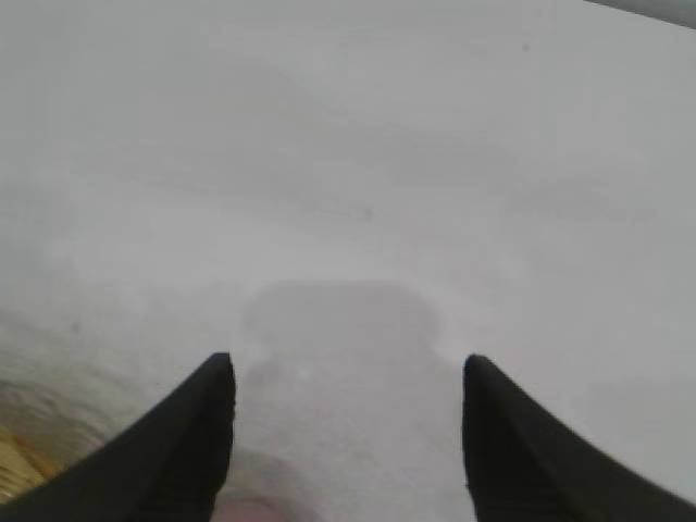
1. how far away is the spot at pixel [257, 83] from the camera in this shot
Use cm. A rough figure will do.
27 centimeters.
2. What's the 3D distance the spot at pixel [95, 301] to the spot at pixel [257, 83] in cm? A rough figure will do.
12 centimeters.
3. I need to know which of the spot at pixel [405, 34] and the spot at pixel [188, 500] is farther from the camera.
The spot at pixel [405, 34].
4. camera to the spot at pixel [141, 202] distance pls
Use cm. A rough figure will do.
26 centimeters.
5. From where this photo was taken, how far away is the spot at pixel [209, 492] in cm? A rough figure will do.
10 centimeters.
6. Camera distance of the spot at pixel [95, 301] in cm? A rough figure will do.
25 centimeters.
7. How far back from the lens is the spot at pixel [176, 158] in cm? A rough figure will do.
26 centimeters.
